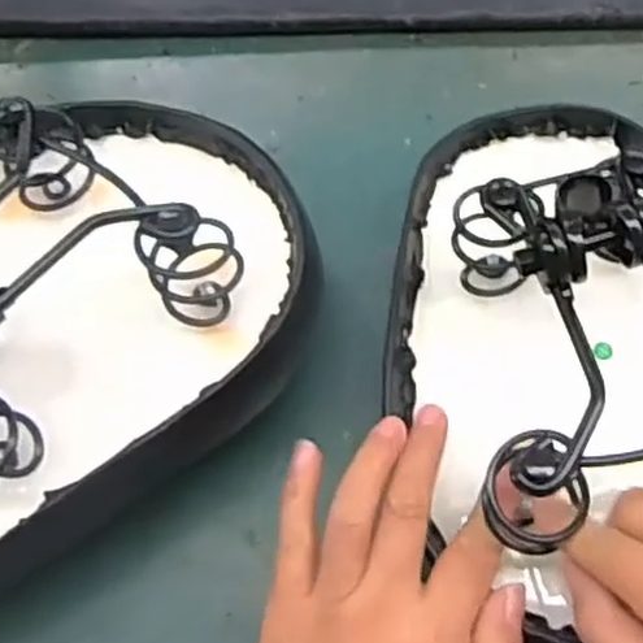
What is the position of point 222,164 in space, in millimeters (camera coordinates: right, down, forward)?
(-53, -89, 499)

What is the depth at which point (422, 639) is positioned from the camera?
0.34 metres

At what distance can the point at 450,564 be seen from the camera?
0.36 metres

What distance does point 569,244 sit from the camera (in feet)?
1.14

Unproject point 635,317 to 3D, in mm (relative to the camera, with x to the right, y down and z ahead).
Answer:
(156, -2, 414)

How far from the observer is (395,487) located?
36.4cm

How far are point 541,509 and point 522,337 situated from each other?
0.09m

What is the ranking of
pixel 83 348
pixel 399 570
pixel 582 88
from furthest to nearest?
pixel 582 88 → pixel 83 348 → pixel 399 570

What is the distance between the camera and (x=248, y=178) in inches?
19.27

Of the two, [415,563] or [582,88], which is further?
[582,88]

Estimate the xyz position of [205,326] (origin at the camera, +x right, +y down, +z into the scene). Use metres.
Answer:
(-0.056, 0.002, 0.460)

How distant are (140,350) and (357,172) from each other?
179 millimetres

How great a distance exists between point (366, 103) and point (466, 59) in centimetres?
7.6

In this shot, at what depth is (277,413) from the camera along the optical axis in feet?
1.59

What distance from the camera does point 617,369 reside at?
40.9cm

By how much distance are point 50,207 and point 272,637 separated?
261mm

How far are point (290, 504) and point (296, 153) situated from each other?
0.850 feet

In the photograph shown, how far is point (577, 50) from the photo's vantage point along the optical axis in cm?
56.3

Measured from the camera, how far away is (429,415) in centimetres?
39.5

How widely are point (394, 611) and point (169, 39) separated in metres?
0.43

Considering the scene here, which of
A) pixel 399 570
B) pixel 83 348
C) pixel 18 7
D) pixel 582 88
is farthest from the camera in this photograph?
pixel 18 7

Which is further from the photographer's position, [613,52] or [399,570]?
[613,52]

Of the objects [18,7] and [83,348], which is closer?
[83,348]
